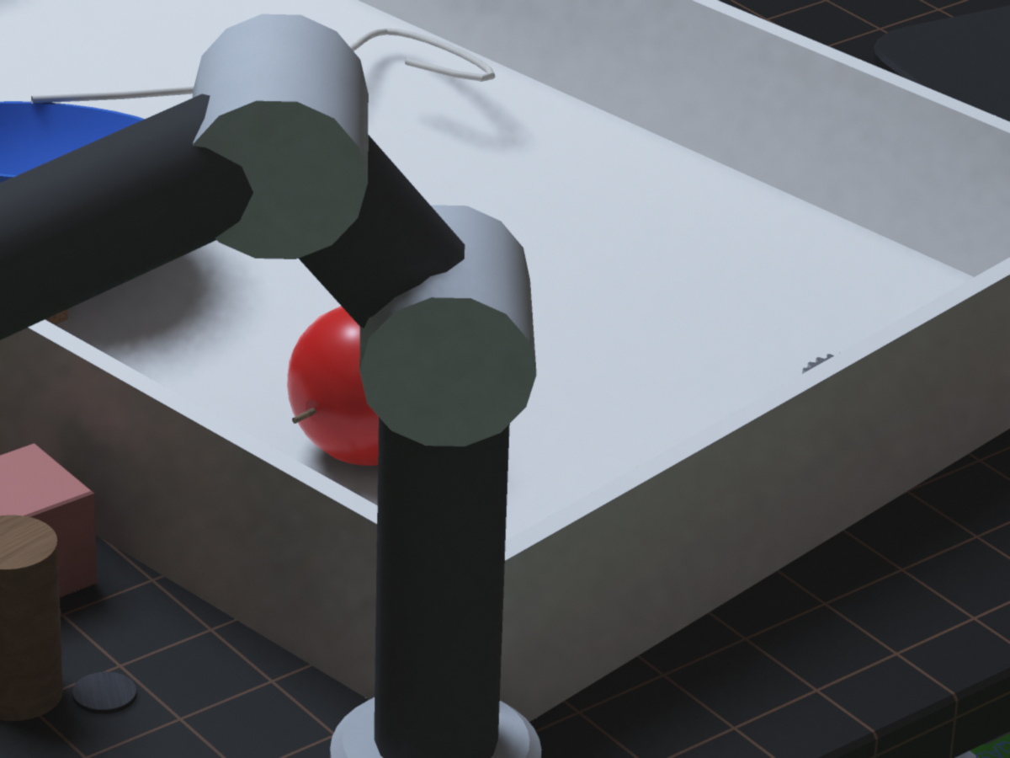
Prompt: Under 2.7 feet from the camera, the surface at x=668, y=474? Answer in JSON.
Response: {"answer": false}

Prompt: Is it the case that the coin at pixel x=104, y=692 is closer to the camera than the surface at x=890, y=217? Answer in JSON.
Response: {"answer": true}

Prompt: Guess how far the surface at x=148, y=6 is from the lens. I need it in feet. Answer in JSON.
Response: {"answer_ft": 5.8}

